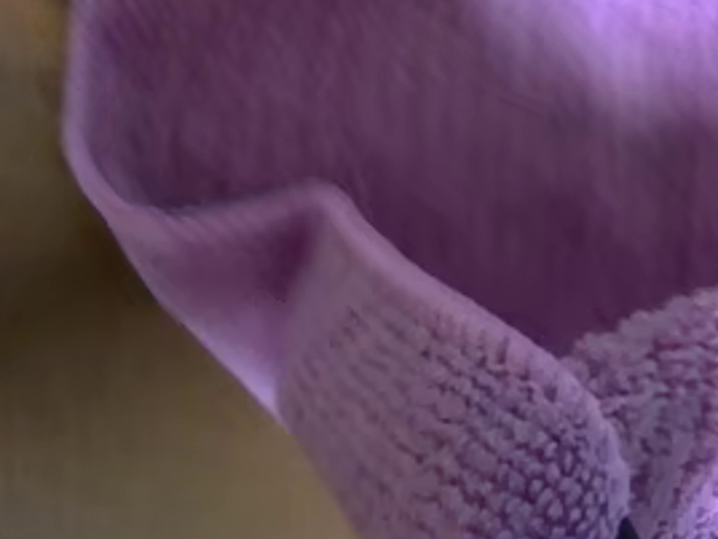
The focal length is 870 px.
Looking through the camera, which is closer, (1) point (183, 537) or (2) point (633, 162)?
(1) point (183, 537)

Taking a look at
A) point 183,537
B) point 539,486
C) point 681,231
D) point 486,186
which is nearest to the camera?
point 539,486

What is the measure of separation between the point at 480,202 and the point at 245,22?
6.1cm

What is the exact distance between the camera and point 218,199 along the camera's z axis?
0.528 ft

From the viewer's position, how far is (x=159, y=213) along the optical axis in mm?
150

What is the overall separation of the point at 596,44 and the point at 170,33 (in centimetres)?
9.9

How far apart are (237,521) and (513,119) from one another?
99 mm

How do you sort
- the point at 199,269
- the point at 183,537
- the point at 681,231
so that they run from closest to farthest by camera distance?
1. the point at 199,269
2. the point at 183,537
3. the point at 681,231

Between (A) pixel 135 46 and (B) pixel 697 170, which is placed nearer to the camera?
(A) pixel 135 46

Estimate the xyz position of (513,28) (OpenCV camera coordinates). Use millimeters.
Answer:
(34, -54, 190)

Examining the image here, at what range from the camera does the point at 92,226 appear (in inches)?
6.17

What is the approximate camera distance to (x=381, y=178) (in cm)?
17.6

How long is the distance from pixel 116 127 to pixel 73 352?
0.038 metres

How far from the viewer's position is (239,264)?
0.456ft

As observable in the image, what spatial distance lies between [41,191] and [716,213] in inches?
6.23

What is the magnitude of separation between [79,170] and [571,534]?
10.6 cm

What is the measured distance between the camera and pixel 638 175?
208 millimetres

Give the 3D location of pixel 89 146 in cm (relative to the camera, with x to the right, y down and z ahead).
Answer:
(-4.2, -2.0, 15.2)

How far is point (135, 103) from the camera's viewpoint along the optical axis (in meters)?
0.156

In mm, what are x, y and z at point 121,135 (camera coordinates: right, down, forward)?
(-38, -22, 155)

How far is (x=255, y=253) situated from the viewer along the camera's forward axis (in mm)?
138

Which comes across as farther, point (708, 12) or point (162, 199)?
point (708, 12)

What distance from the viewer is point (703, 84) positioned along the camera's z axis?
0.216 metres
